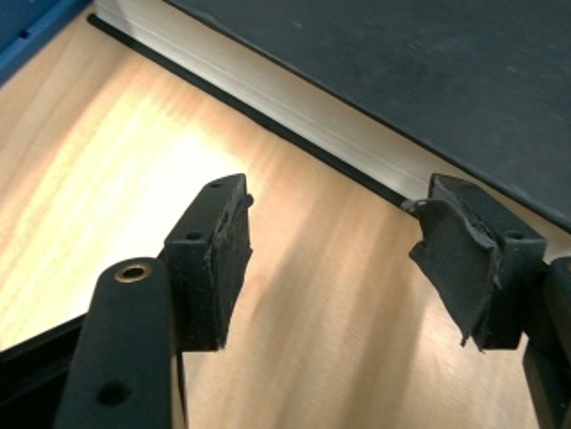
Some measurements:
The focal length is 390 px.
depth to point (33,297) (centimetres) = 12
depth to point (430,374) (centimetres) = 10
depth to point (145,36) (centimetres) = 16
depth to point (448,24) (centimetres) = 11
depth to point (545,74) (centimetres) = 10
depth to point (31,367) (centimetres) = 6
